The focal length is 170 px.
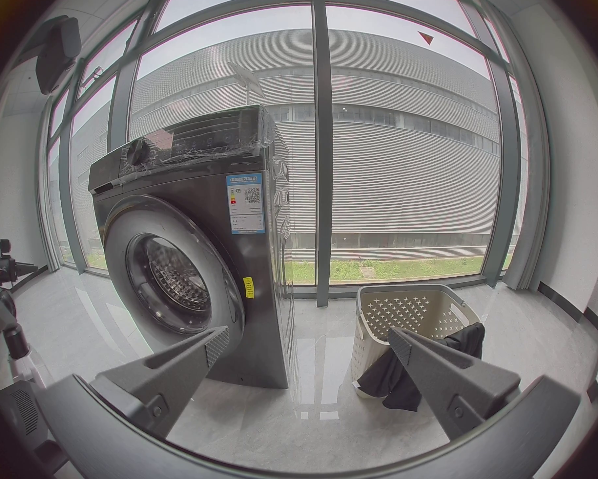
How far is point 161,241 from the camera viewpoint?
382 millimetres

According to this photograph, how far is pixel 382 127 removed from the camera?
0.780 meters

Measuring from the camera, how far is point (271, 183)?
31.7cm

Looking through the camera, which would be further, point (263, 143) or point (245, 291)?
point (245, 291)

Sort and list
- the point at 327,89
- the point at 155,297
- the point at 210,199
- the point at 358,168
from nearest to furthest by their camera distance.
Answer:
the point at 210,199
the point at 155,297
the point at 327,89
the point at 358,168

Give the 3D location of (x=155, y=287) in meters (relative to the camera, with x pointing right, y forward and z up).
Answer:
(-0.472, 0.449, -0.155)

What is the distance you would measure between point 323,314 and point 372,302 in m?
0.418

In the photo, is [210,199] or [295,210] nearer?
[210,199]

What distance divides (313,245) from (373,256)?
1.294 ft

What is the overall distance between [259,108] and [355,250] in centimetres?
91.6

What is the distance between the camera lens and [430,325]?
1.750ft

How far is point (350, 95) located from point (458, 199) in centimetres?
95.8

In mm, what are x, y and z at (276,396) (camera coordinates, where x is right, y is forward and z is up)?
(-87, 473, -564)

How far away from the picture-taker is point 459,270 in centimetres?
102.2

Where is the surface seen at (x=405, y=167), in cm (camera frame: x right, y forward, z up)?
(60.9, 83.9, 41.9)

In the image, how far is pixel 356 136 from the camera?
81.1 centimetres

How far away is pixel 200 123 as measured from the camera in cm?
25.4

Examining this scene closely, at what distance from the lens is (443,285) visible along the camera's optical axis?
498 millimetres

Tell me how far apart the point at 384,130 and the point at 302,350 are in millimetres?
1196

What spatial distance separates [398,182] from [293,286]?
3.001ft

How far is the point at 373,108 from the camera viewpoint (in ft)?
2.450

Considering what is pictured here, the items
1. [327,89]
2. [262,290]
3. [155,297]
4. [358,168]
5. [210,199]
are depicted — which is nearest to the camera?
[210,199]

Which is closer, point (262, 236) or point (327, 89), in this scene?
point (262, 236)
